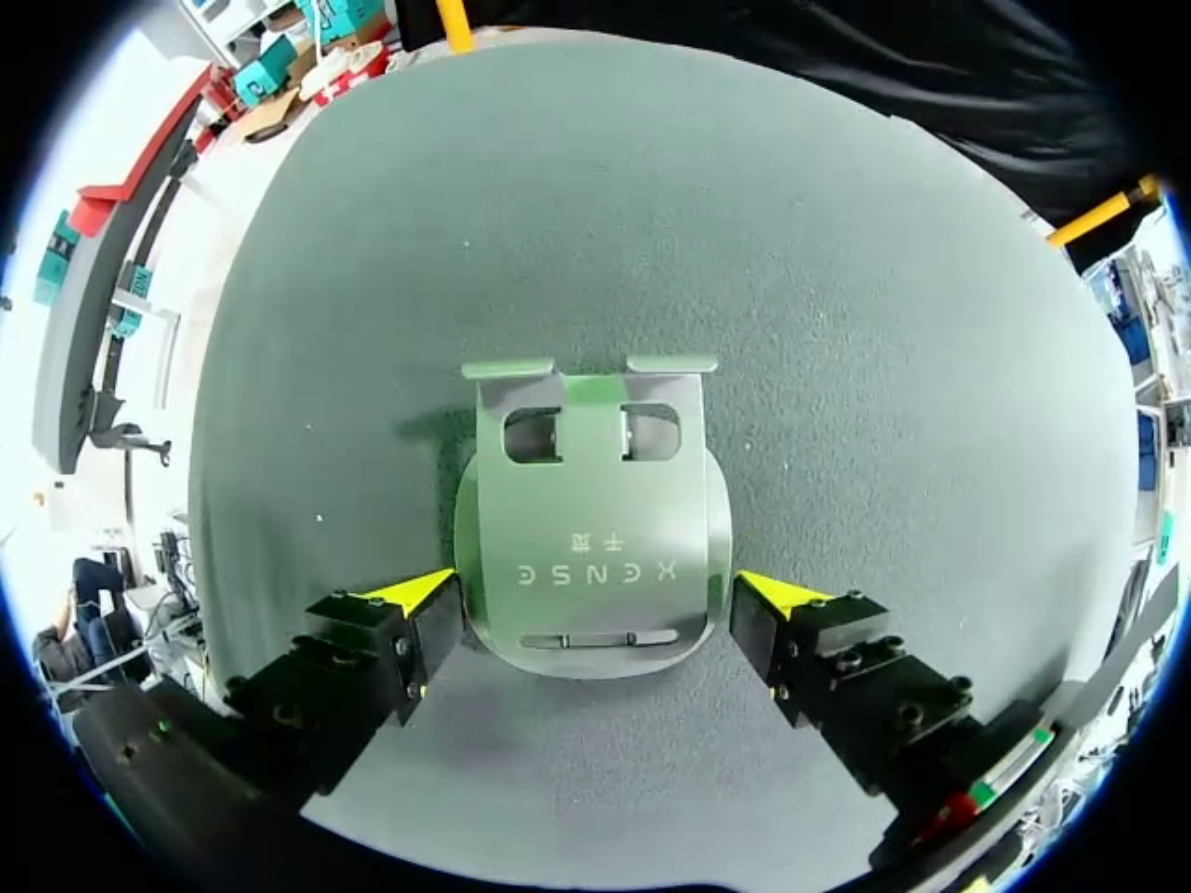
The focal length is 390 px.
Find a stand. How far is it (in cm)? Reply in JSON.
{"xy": [587, 531], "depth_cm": 9.5}
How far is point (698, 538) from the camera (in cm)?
9.5
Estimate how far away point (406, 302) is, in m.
0.118
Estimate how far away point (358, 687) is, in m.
0.048
